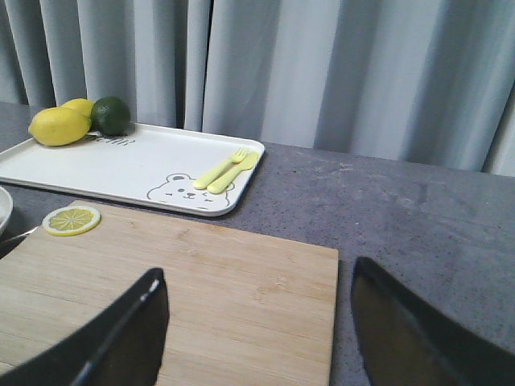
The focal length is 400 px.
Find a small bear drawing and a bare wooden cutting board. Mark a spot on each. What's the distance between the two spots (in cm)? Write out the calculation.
Small bear drawing: at (178, 192), depth ~ 55.7 cm
Bare wooden cutting board: at (253, 295), depth ~ 36.6 cm
Gap in the image plane ~ 14.0 cm
Depth gap = 55.7 - 36.6 = 19.1 cm
Straight-line distance = sqrt(gap in the image plane**2 + depth gap**2) = sqrt(14.0**2 + 19.1**2) = 23.7 cm
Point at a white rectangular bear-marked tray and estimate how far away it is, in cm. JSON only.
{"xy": [149, 166], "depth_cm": 62.4}
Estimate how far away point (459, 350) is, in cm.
6.8
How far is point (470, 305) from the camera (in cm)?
39.9
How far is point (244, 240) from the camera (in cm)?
44.2
